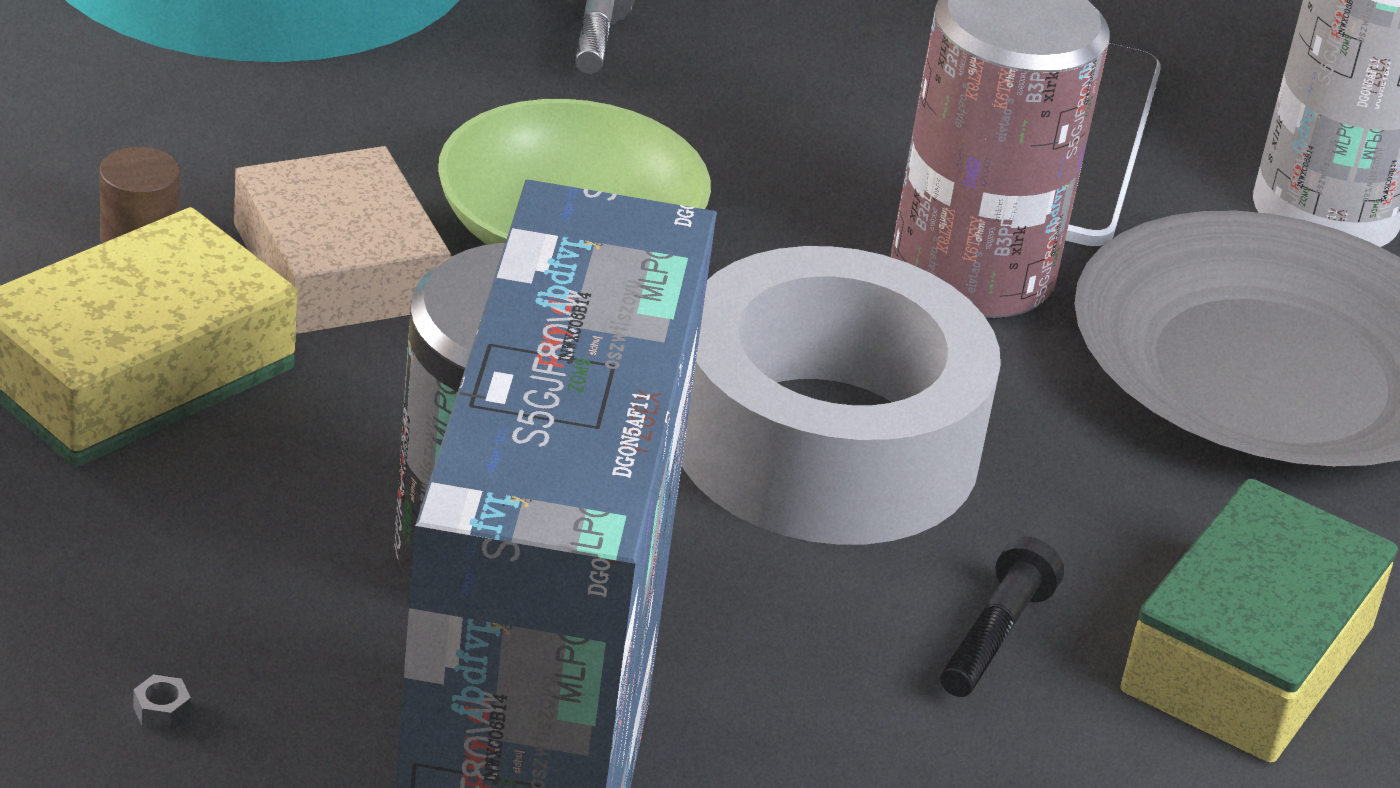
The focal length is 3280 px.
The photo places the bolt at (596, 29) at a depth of 1.38 metres.
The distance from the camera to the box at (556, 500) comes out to 0.85 metres.
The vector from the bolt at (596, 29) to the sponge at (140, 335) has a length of 0.30 metres.
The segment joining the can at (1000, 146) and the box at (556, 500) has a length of 0.42 metres.
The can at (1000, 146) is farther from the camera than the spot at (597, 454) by 0.36 metres.
